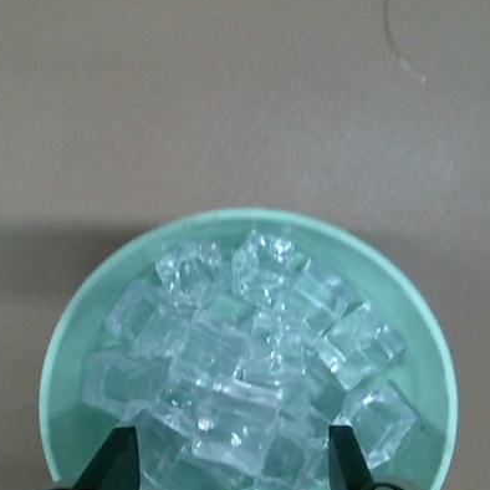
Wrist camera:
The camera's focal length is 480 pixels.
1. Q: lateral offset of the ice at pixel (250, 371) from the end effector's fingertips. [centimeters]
0.6 cm to the right
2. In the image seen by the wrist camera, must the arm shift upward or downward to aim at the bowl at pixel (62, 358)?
Up
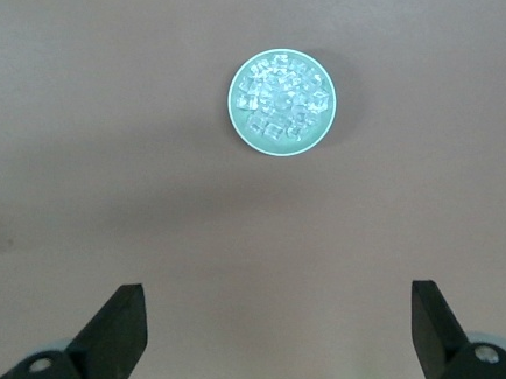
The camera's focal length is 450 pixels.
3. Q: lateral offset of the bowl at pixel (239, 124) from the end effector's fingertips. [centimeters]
7.4 cm to the left
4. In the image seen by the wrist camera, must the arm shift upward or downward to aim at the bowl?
Up
